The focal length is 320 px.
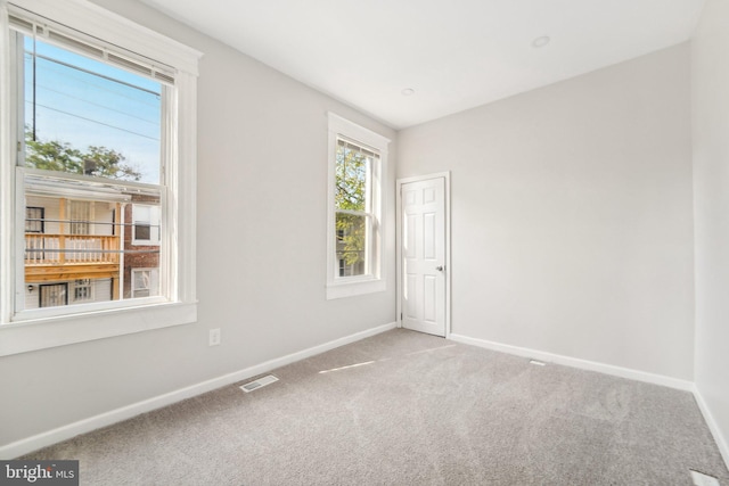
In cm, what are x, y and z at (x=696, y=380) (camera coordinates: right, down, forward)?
(255, 106, 244)

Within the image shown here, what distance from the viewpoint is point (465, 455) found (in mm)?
1752

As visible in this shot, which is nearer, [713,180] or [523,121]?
[713,180]

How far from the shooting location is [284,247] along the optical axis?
9.89 feet

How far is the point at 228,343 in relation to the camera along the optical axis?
8.54ft

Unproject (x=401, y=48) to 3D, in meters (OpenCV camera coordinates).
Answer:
(0.31, -1.61, 2.63)

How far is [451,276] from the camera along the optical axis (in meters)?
3.88

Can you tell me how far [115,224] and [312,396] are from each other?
5.98ft

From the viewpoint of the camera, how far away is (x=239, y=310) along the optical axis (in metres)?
2.68

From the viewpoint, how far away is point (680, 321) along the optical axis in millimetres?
2551

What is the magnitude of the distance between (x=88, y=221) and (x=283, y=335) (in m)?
1.72

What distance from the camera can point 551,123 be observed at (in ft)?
10.5

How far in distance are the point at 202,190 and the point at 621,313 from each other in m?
3.67

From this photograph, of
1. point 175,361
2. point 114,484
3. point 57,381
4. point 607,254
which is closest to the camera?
point 114,484

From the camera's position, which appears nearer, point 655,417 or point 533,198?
point 655,417

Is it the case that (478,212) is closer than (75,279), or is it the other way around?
(75,279)

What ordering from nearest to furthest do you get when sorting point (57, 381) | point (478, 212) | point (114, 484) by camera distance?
point (114, 484)
point (57, 381)
point (478, 212)

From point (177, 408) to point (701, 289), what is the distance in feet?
12.7

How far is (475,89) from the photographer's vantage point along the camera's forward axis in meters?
3.30

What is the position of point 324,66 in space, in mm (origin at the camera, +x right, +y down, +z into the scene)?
(-370, -1616, 2908)

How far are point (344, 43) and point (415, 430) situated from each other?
114 inches

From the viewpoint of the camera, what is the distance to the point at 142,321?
213 cm

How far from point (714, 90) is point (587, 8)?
0.94 meters
